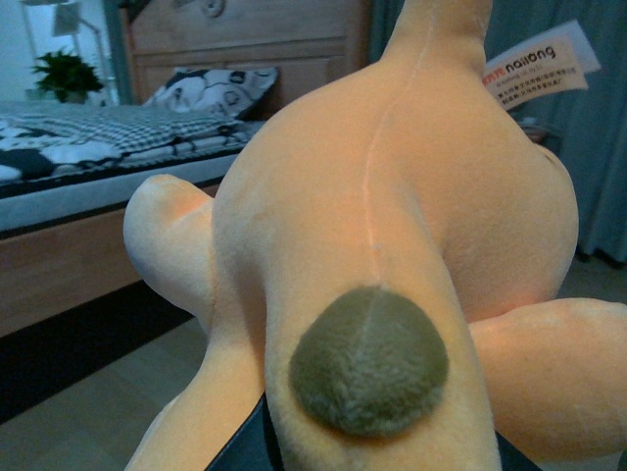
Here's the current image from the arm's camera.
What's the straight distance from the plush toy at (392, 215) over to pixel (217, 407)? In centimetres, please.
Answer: 6.3 centimetres
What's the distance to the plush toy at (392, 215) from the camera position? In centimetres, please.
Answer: 7.7 centimetres
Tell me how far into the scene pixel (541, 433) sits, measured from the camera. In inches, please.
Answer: 3.6 inches
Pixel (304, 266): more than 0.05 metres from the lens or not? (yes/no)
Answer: yes
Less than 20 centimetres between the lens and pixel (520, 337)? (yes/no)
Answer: yes
